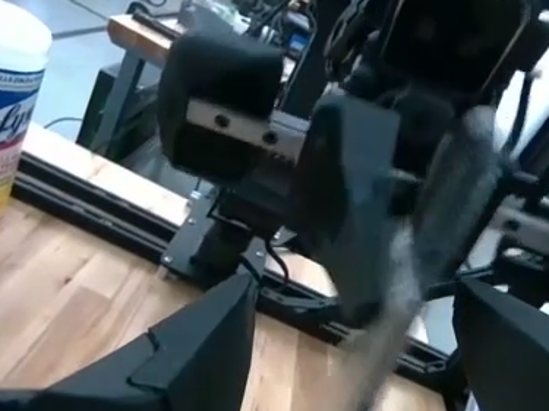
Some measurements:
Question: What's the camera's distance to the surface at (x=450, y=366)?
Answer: ~62.8 centimeters

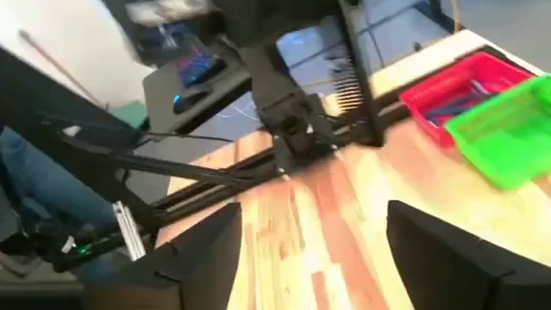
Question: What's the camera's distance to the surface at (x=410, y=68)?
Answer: ~65.5 centimeters

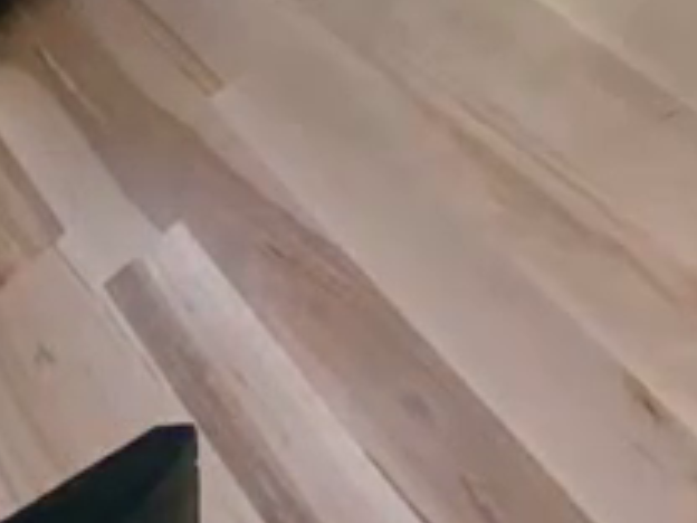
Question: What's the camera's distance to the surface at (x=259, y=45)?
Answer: ~51.7 centimeters

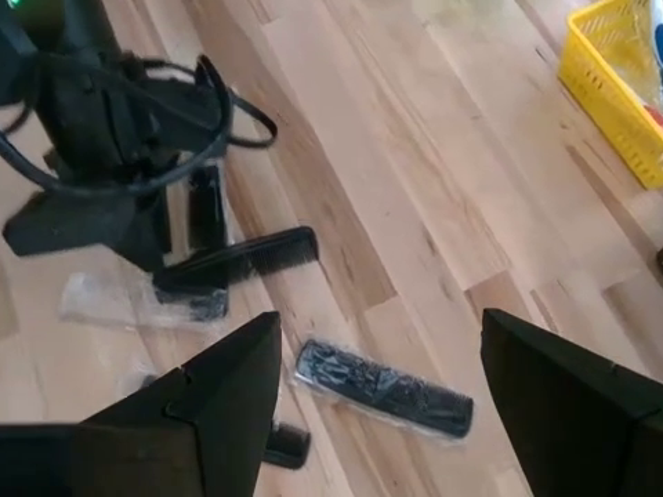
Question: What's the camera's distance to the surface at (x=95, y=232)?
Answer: ~22.5 centimeters

